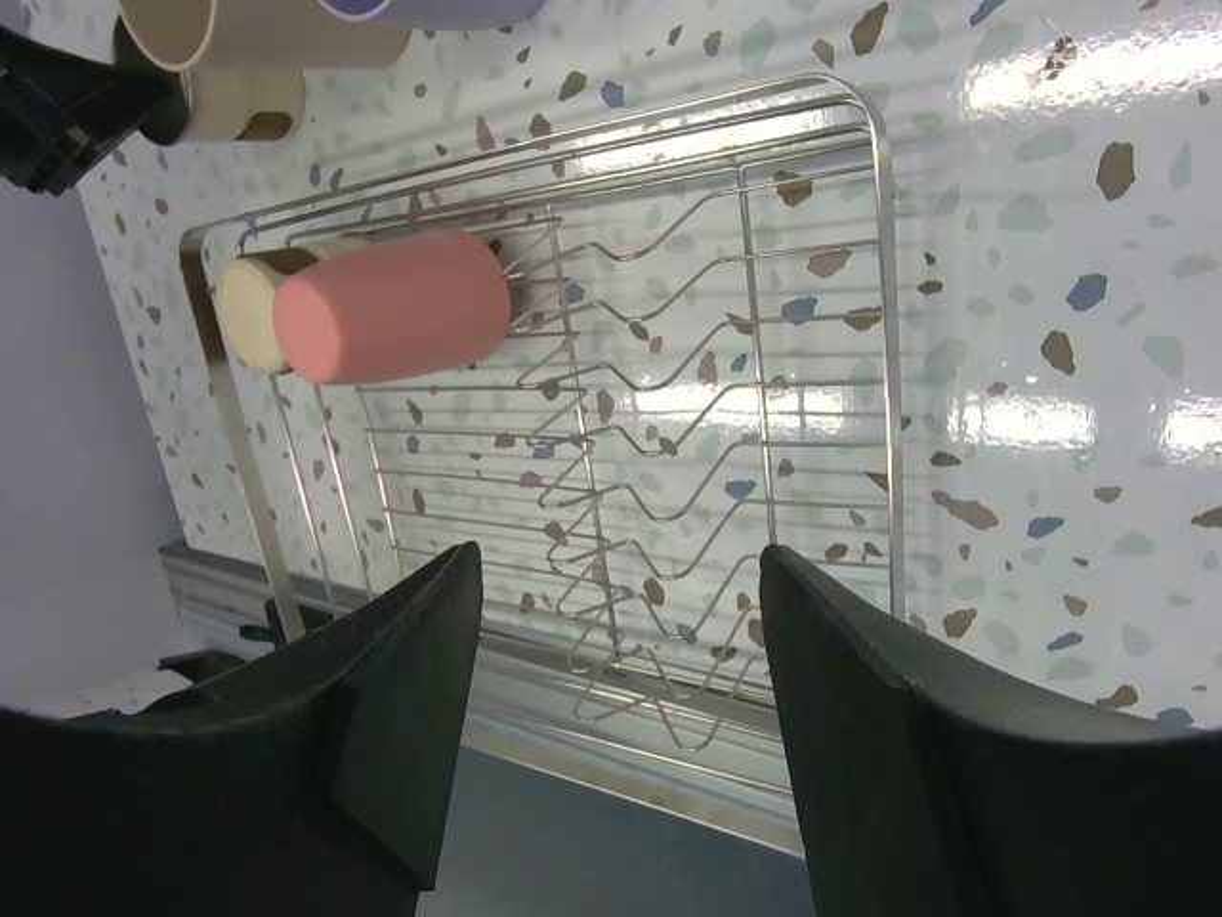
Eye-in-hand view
The red-pink cup at column 405, row 306 is the destination. Which way should the rack at column 684, row 405 be pushed: left or right?
Answer: Left
Is the red-pink cup at column 405, row 306 slimmer than 15cm? (Y/N)
Answer: Y
